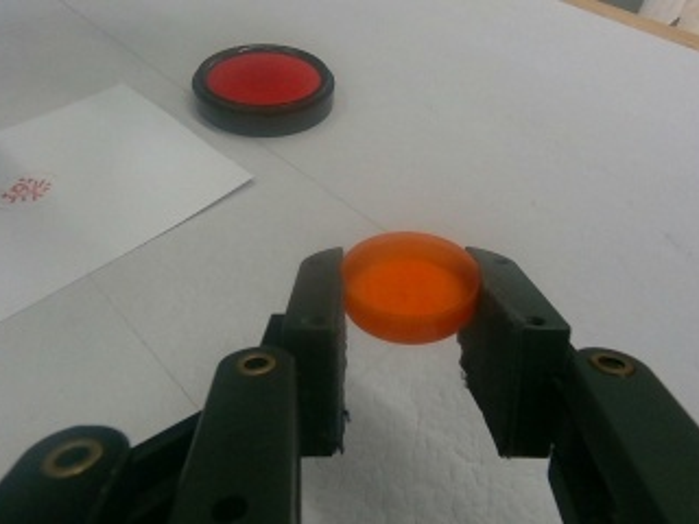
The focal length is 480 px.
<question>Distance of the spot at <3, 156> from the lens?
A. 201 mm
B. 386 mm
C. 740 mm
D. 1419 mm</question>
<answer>A</answer>
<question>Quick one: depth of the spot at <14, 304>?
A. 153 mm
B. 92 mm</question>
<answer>A</answer>
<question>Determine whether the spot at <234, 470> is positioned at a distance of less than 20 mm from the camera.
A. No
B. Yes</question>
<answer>A</answer>
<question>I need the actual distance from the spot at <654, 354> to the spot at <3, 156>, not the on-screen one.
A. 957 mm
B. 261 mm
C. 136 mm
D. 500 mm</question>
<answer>B</answer>
